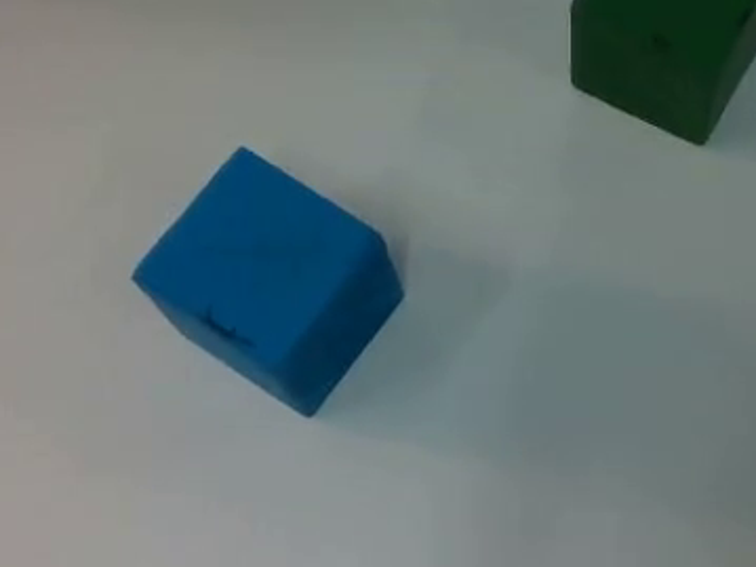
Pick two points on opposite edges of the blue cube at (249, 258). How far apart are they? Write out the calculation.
Physical size ≈ 6.5 cm
Opposite edges: (185, 209), (365, 348)
Size in pixels = sqrt((365 - 185)^2 + (348 - 209)^2) = 227 px
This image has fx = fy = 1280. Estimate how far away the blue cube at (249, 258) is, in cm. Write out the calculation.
Distance from the camera = focal length * physical size / size in pixels = 1280 * 6.5 / 227 = 36.7 cm
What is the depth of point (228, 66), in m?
0.42
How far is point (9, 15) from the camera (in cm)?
42.7
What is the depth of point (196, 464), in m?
0.38
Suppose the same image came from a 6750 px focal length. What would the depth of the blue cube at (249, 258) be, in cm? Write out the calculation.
Distance from the camera = focal length * physical size / size in pixels = 6750 * 6.5 / 227 = 193.3 cm
